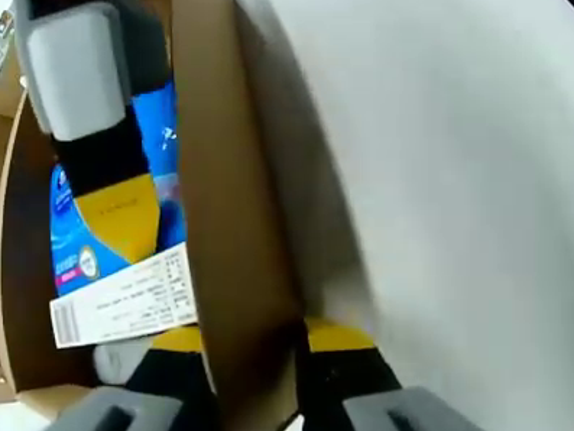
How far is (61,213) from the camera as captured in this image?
14.8cm

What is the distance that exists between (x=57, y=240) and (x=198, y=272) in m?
0.13

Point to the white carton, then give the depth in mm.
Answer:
[126,300], 110 mm

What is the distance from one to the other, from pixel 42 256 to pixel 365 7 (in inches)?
10.88

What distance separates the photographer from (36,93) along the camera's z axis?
5.1cm

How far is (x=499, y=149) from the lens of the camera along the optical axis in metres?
0.13

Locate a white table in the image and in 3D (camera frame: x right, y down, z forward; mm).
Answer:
[466,154], at (94, -29, 137)

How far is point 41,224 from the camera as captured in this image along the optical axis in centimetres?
15.6

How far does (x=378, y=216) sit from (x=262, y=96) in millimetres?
104

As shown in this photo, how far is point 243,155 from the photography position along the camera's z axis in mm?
137

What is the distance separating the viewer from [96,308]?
11.7 centimetres

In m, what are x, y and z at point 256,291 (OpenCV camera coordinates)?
(-0.011, 0.028, 0.111)

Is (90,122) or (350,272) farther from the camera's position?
(350,272)

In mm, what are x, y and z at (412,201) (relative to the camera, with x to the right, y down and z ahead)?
(63, -6, 144)

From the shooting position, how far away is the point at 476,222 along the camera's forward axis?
131 mm

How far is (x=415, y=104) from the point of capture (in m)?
0.15

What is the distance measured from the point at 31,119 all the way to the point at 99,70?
18.5 cm

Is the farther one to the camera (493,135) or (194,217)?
(493,135)

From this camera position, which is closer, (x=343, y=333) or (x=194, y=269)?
(x=194, y=269)

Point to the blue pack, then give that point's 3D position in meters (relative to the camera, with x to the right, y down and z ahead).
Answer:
[159,127], at (-0.058, -0.040, 0.128)
